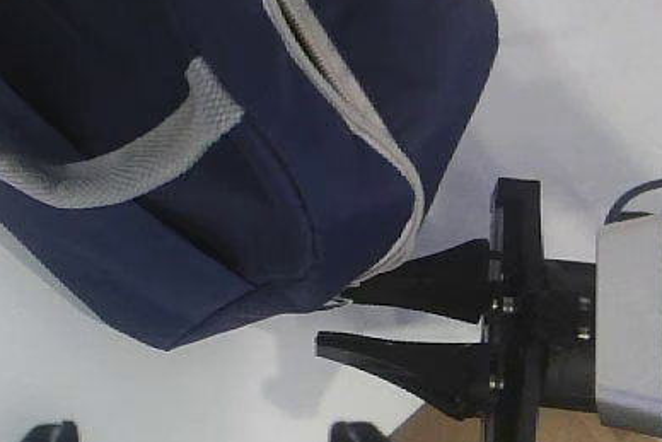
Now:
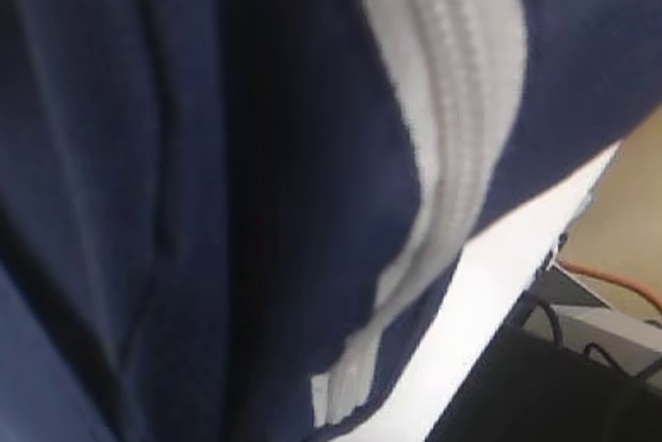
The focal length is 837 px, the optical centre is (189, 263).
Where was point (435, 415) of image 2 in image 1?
out of view
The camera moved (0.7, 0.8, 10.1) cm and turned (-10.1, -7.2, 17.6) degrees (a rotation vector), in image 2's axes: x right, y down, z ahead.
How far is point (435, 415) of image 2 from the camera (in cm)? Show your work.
Match in image 1: out of view, so can't triangulate
Depth ≈ 33.0 cm
